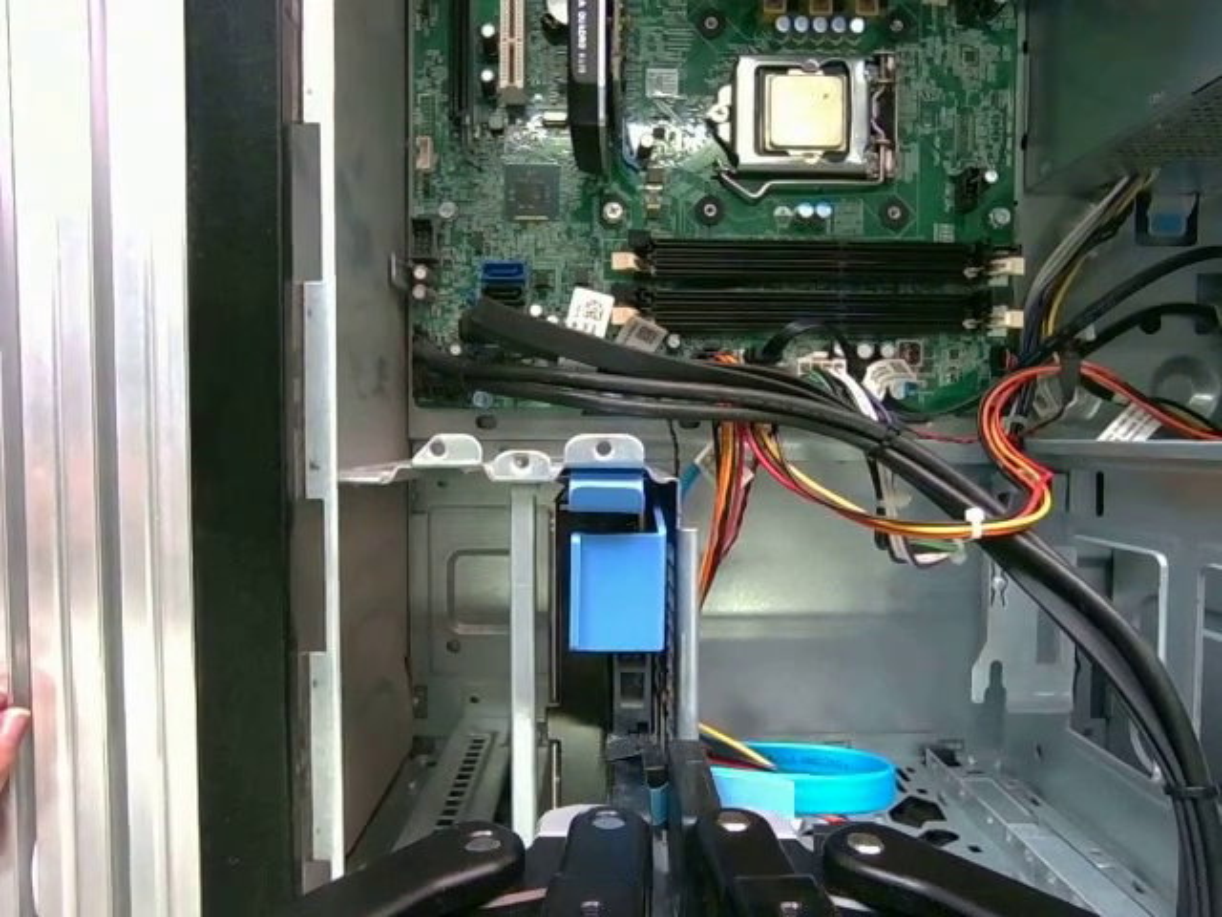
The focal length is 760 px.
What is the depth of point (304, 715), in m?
0.155
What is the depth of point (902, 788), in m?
0.302
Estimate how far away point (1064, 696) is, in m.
0.270
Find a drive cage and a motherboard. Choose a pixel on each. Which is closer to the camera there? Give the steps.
Drive cage: pixel (501, 461), depth ≈ 16.6 cm
Motherboard: pixel (762, 209), depth ≈ 30.4 cm
Comparison: 16.6 < 30.4
Closer: drive cage
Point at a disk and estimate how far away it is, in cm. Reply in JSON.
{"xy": [619, 574], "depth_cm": 16.5}
